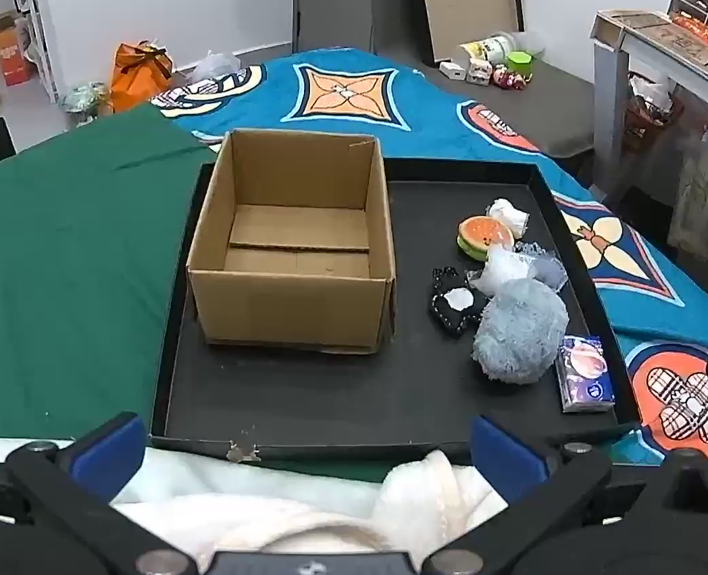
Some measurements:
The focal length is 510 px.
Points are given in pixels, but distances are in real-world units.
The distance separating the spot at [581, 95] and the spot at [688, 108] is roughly 24.6cm.
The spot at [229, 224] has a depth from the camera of 51.0cm.
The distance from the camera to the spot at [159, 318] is 45.7cm.
